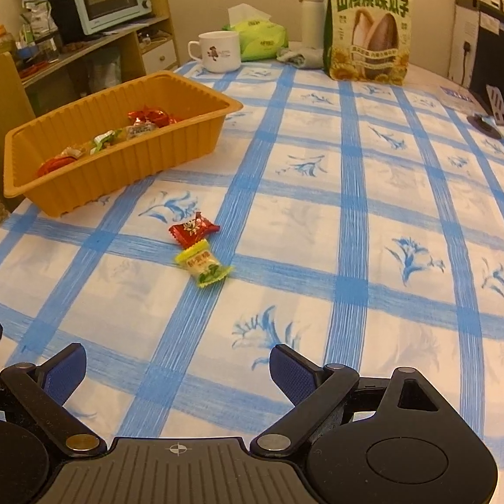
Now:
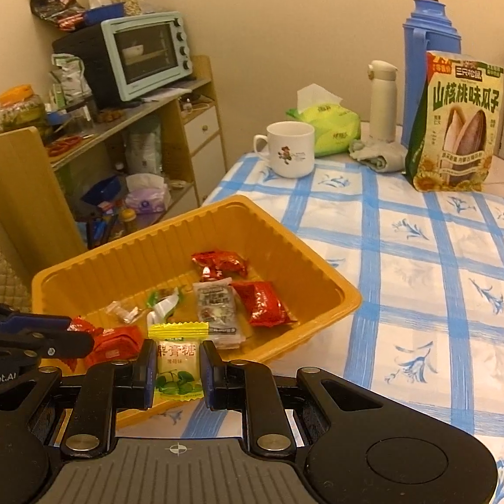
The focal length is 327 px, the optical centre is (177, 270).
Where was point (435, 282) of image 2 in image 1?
[333, 125]
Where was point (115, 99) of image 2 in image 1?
[78, 33]
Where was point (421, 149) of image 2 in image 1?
[332, 44]
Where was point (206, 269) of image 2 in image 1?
[137, 120]
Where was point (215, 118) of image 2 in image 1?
[173, 50]
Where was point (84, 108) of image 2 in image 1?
[50, 40]
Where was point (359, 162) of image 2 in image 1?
[284, 63]
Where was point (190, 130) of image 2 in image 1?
[148, 59]
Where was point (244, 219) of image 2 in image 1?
[168, 85]
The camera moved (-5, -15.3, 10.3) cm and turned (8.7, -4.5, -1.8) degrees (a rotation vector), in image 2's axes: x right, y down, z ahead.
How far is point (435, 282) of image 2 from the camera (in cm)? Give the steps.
Match in image 1: (333, 125)
Lens distortion: too large to triangulate
Estimated depth ≈ 30.3 cm
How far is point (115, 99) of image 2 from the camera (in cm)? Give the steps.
Match in image 1: (78, 33)
Lens distortion: too large to triangulate
Estimated depth ≈ 96.2 cm
